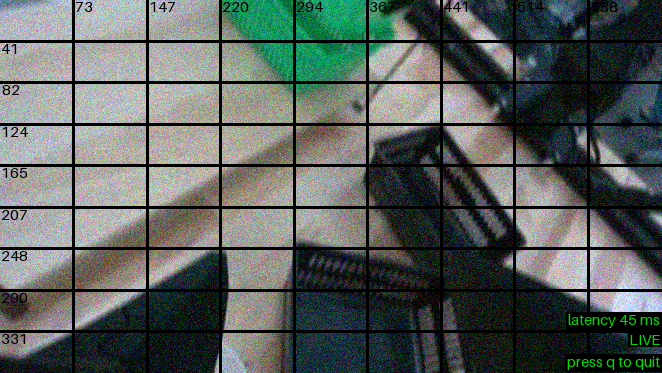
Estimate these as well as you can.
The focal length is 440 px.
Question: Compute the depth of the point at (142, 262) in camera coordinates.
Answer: Approximately 31.6cm.

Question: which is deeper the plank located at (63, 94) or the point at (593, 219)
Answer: The point at (593, 219).

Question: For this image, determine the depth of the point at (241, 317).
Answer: Approximately 33.1cm.

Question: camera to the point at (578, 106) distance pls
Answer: Approximately 63.0cm.

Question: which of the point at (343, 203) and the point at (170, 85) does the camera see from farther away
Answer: The point at (343, 203).

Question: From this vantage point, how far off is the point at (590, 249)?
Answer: Approximately 61.3cm.

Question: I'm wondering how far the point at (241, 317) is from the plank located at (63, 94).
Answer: Approximately 21.1cm.

